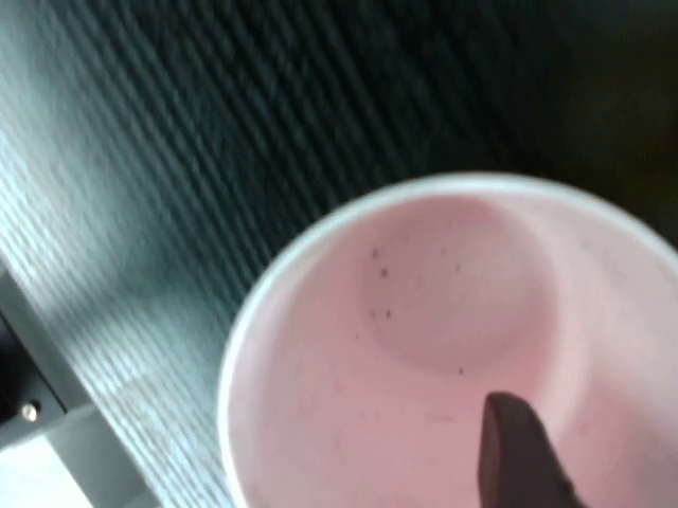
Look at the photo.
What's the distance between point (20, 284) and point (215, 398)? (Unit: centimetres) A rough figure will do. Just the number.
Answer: 7
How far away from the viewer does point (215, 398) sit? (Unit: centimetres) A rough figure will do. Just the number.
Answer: 20
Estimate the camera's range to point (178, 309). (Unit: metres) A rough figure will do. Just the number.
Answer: 0.19
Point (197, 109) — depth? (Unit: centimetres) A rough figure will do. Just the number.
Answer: 18
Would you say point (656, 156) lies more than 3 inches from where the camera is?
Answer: Yes
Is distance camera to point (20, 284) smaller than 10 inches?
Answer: Yes
